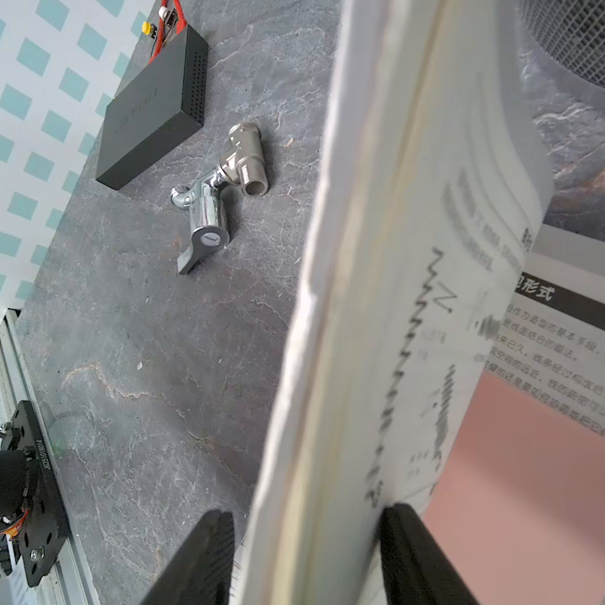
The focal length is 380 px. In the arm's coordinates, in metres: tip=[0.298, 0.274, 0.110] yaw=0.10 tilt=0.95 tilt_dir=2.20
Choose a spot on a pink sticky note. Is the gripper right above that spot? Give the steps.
Pink sticky note: pixel (545, 522)
Going straight down, the gripper lands at: (434, 504)
Error right in the image ~ 0.044 m
Error up in the image ~ -0.003 m
Image right, in the arm's axes = (cos(yaw), sin(yaw)) = (cos(0.10), sin(0.10)) = (0.995, 0.100)
Image up, in the arm's axes = (-sin(yaw), cos(yaw)) = (-0.100, 0.995)
Move = error right * image right + error up * image up = 0.044 * (0.995, 0.100) + (-0.003) * (-0.100, 0.995) = (0.044, 0.001) m
New position = tip + move = (0.298, 0.274) + (0.044, 0.001) = (0.342, 0.275) m
Distance to move = sqrt(0.044**2 + 0.001**2) = 0.044 m
Lined up (within 0.02 m)? 0.044 >= 0.02, so no
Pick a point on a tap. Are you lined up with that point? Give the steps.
Tap: pixel (213, 190)
Going straight down, the gripper lands at: (434, 504)
Error right in the image ~ -0.147 m
Error up in the image ~ 0.206 m
Image right, in the arm's axes = (cos(yaw), sin(yaw)) = (cos(0.10), sin(0.10)) = (0.995, 0.100)
Image up, in the arm's axes = (-sin(yaw), cos(yaw)) = (-0.100, 0.995)
Move = error right * image right + error up * image up = -0.147 * (0.995, 0.100) + 0.206 * (-0.100, 0.995) = (-0.167, 0.190) m
New position = tip + move = (0.298, 0.274) + (-0.167, 0.190) = (0.131, 0.464) m
Distance to move = sqrt((-0.167)**2 + 0.190**2) = 0.253 m
Lined up (within 0.02 m)? 0.253 >= 0.02, so no
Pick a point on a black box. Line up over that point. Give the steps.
Black box: pixel (149, 126)
Going straight down, the gripper lands at: (434, 504)
Error right in the image ~ -0.242 m
Error up in the image ~ 0.310 m
Image right, in the arm's axes = (cos(yaw), sin(yaw)) = (cos(0.10), sin(0.10)) = (0.995, 0.100)
Image up, in the arm's axes = (-sin(yaw), cos(yaw)) = (-0.100, 0.995)
Move = error right * image right + error up * image up = -0.242 * (0.995, 0.100) + 0.310 * (-0.100, 0.995) = (-0.272, 0.284) m
New position = tip + move = (0.298, 0.274) + (-0.272, 0.284) = (0.026, 0.558) m
Distance to move = sqrt((-0.272)**2 + 0.284**2) = 0.393 m
Lined up already (within 0.02 m)? 0.393 >= 0.02, so no
